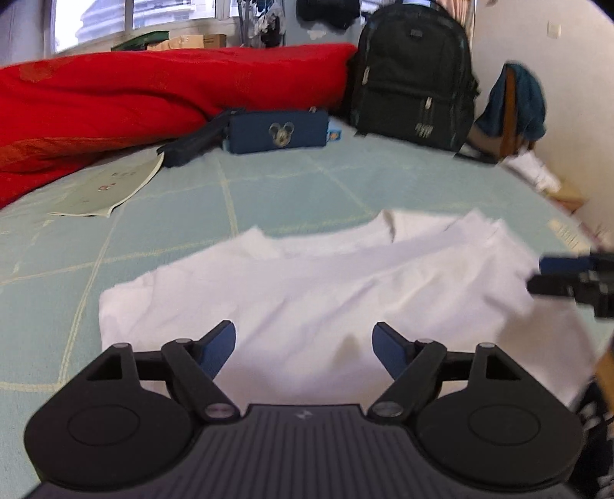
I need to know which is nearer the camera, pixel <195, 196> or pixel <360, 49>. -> Pixel <195, 196>.
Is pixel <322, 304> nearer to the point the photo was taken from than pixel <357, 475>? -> No.
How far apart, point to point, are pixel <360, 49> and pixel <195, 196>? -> 22.9 inches.
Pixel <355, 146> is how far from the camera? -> 22.1 inches.
